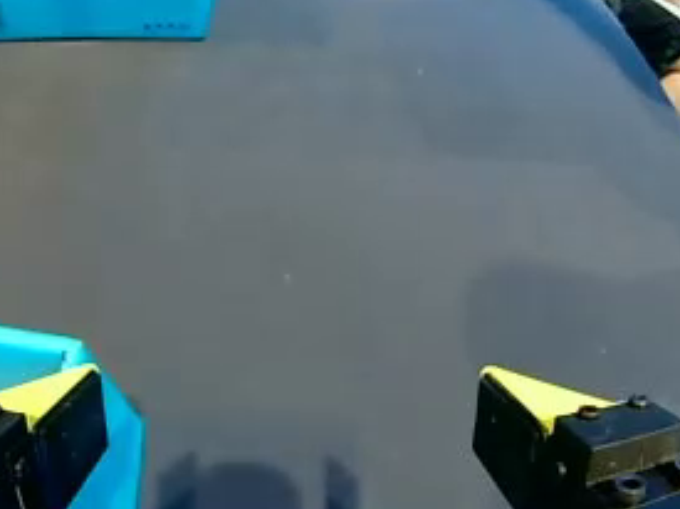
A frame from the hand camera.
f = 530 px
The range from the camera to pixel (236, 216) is 42.2cm.
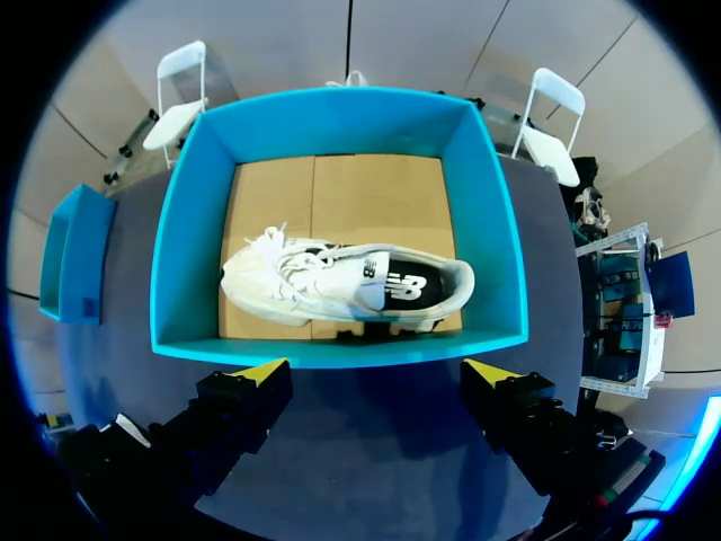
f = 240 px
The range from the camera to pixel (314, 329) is 30.0cm.
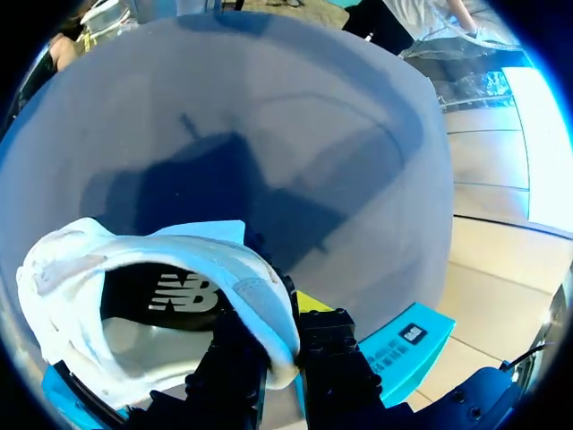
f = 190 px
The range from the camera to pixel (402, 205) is 30.2cm.
